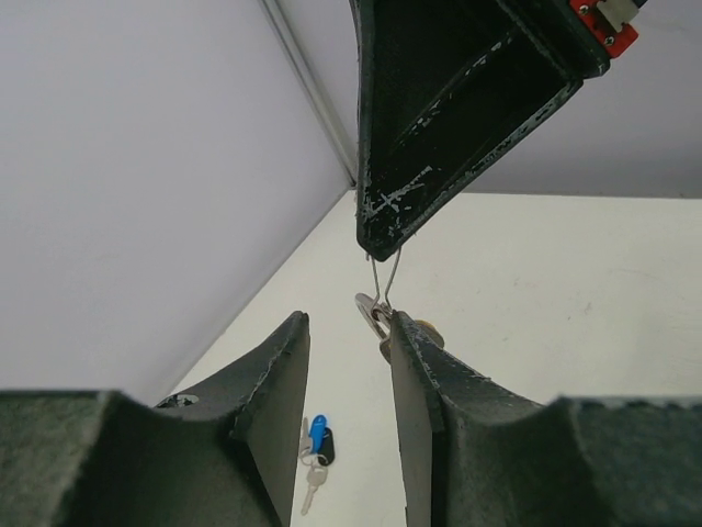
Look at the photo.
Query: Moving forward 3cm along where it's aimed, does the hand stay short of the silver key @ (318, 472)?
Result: yes
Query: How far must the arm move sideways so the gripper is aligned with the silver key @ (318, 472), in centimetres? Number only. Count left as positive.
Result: 3.8
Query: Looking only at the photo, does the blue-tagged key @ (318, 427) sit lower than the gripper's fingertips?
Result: yes
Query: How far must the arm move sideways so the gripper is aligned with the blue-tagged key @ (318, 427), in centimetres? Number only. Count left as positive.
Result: 4.1
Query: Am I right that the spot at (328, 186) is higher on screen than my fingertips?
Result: yes
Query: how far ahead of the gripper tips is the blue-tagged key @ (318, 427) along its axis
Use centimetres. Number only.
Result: 10.3
